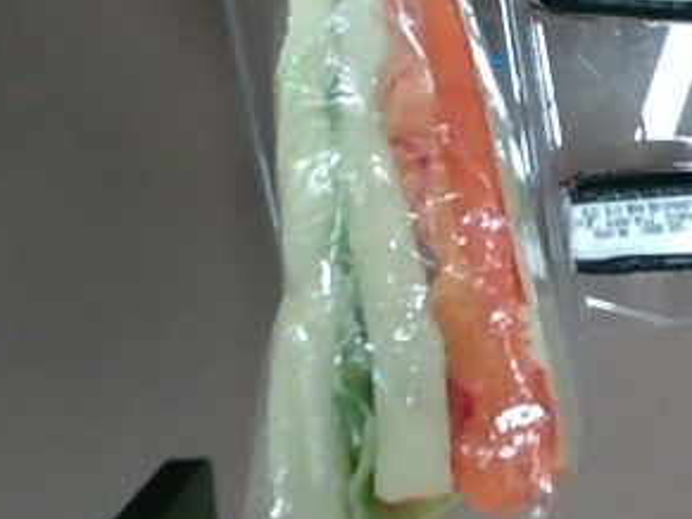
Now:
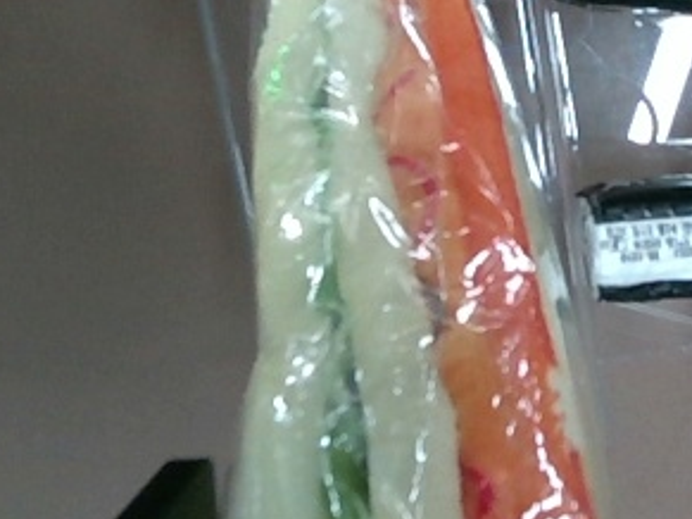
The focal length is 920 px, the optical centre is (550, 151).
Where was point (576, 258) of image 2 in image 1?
[555, 235]
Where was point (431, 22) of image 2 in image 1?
[426, 27]
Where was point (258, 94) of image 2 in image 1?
[279, 87]
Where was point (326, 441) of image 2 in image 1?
[339, 360]
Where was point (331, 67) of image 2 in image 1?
[341, 65]
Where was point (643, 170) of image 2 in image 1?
[620, 162]
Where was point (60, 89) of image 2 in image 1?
[93, 94]
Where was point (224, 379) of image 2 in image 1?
[241, 362]
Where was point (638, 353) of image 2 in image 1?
[623, 337]
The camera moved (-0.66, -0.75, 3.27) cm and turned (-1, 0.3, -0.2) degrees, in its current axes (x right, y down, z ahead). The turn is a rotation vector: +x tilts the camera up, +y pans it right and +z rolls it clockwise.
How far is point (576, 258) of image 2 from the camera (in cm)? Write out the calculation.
Same point in image 1: (555, 235)
Lens distortion: small
With the camera's turn undone = (555, 235) rotated by (1, -0.3, 0.2) degrees = (550, 219)
Parallax in y = 219 - 258 = -39 px
Pixels from centre = 219 - 151 = 68 px
Depth = (focal length · move down - pixels from centre · move ahead) / parallax = (920 · (-0.75) - 68 · 3.27) / (-39) = (-690 - 222.36) / (-39) = -912.36 / (-39) = 23.4 cm
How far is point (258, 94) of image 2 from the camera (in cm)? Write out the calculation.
Same point in image 1: (279, 87)
Lens distortion: small
With the camera's turn undone = (279, 87) rotated by (1, -0.3, 0.2) degrees = (274, 70)
Parallax in y = 70 - 94 = -24 px
Pixels from centre = 70 - 151 = -81 px
Depth = (focal length · move down - pixels from centre · move ahead) / parallax = (920 · (-0.75) - (-81) · 3.27) / (-24) = (-690 - (-264.87)) / (-24) = -425.13 / (-24) = 17.7 cm
